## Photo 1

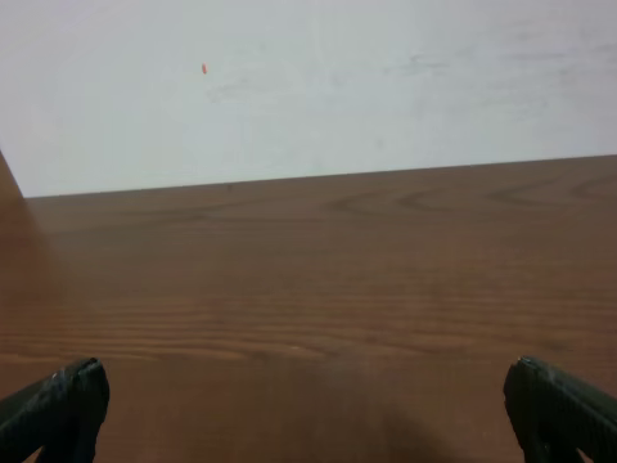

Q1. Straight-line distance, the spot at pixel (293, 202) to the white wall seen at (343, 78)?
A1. 7.0 in

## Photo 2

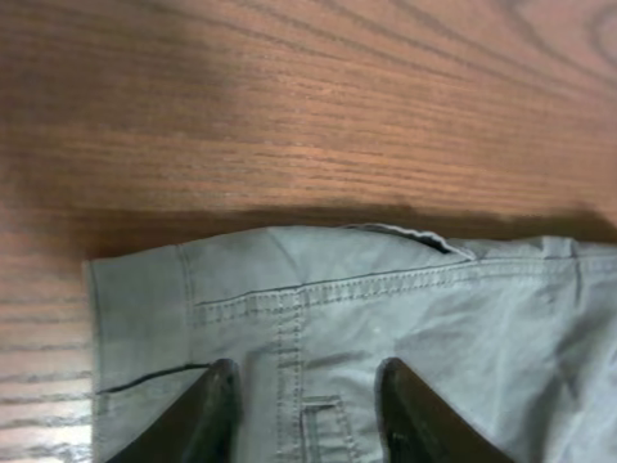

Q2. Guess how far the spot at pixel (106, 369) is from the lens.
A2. 6.7 in

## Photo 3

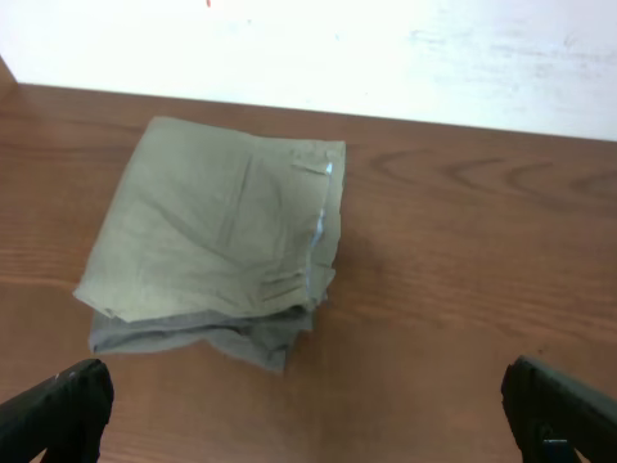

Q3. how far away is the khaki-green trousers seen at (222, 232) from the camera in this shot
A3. 19.8 in

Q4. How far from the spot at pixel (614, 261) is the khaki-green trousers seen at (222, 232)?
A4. 20.8 in

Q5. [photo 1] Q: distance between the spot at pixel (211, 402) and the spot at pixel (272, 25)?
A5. 17.7 in

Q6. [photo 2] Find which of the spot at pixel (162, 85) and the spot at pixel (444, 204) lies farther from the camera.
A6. the spot at pixel (444, 204)

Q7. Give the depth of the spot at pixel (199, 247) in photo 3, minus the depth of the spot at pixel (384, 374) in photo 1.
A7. 6.9 in

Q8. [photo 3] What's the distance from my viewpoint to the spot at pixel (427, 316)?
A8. 20.1 in

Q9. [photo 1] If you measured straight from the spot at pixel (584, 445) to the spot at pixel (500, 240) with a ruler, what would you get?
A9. 15.3 in

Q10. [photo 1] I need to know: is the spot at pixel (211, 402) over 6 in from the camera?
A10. yes

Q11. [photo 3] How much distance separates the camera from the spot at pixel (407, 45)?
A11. 23.0 in

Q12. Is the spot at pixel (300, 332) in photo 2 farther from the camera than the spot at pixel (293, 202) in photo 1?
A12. no

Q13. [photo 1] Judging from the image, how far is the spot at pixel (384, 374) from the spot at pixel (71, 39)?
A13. 22.6 in

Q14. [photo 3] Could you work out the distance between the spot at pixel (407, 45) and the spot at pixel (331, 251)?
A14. 12.4 in

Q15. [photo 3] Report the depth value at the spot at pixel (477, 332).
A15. 19.8 in

